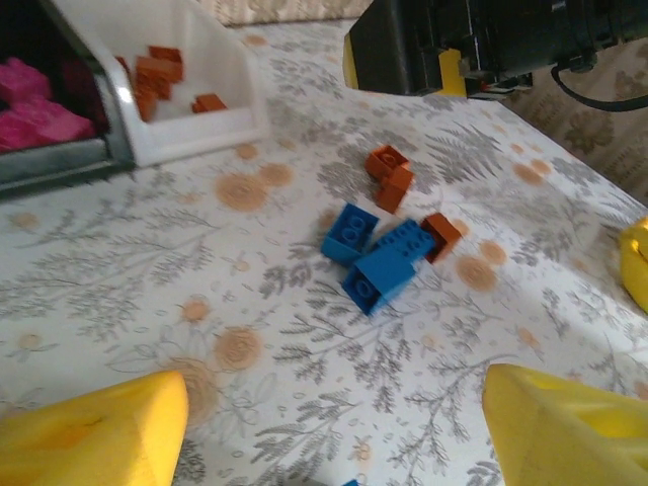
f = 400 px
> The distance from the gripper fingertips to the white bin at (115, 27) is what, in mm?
414 mm
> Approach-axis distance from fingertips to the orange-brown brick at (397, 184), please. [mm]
274 mm
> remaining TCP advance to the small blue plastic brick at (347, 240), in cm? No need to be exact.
21 cm
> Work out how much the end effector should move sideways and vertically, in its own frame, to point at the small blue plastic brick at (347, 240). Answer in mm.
right by 13 mm, down by 59 mm
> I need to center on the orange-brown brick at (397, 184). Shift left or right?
right
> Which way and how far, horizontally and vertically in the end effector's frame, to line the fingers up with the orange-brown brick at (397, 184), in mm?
right by 60 mm, down by 36 mm
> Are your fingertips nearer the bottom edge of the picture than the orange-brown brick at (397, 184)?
yes
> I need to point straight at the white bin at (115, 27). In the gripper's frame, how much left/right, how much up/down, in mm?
left by 202 mm, up by 94 mm
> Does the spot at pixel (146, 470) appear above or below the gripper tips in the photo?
below
